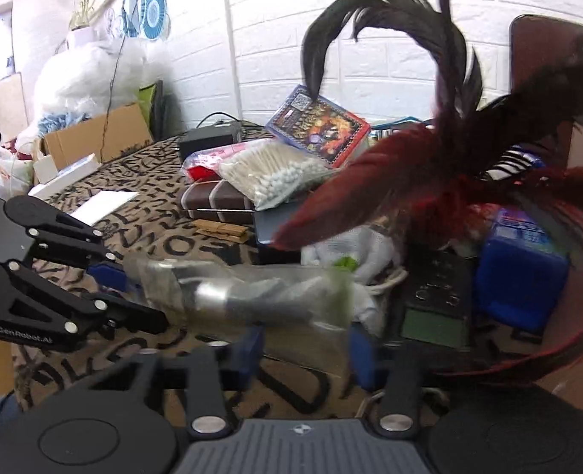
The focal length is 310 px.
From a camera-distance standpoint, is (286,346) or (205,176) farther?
(205,176)

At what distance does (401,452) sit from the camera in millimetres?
44

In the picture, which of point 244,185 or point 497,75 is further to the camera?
point 497,75

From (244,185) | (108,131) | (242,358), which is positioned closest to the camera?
(242,358)

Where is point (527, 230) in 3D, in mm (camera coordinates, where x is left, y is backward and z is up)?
(-129, -138, 6)

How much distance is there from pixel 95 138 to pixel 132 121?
12.7 cm

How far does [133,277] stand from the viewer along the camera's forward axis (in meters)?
0.181

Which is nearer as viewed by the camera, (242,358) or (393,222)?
(242,358)

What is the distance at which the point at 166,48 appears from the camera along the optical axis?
83.1cm

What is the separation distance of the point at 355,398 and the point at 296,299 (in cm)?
5.3

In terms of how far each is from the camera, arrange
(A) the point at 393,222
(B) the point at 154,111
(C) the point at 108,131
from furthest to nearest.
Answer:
1. (B) the point at 154,111
2. (C) the point at 108,131
3. (A) the point at 393,222

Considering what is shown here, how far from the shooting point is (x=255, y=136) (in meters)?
0.586

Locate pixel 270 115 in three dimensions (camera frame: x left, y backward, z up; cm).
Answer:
(4.8, -67.5, 27.3)

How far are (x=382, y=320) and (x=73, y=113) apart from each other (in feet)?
3.065

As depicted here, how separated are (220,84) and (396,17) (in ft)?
2.375

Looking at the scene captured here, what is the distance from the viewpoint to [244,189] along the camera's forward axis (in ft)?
0.817

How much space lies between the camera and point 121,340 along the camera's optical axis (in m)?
0.171

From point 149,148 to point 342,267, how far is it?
633 millimetres

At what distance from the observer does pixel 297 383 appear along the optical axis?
0.454 feet

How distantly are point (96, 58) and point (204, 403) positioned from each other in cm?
99.5

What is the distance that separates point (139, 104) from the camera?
83.4 cm

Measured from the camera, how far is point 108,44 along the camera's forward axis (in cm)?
70.1

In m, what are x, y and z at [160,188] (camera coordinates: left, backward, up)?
(0.176, -0.396, 0.066)
